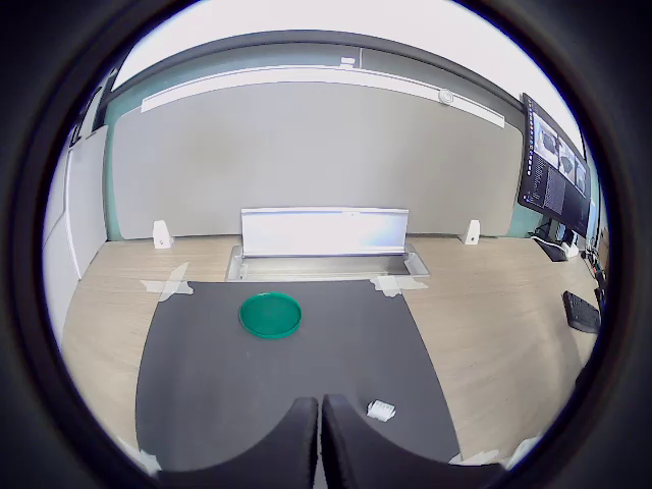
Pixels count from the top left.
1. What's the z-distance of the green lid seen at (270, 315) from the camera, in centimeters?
38.6 cm
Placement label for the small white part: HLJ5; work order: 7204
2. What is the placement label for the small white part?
HLJ5
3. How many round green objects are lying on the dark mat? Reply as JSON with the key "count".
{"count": 1}
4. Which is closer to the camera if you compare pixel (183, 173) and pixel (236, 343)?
pixel (236, 343)
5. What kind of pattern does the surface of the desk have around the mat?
The desk has a light wood-grain pattern.
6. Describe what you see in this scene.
A wide-angle view shows a desk with a dark mat taped down on it, holding a round green object and a small white item. The dark jaws of a gripper reach in from the bottom, and a grey partition stands behind the desk. A monitor and a keyboard are on the right side.
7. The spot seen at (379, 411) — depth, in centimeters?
25.3 cm
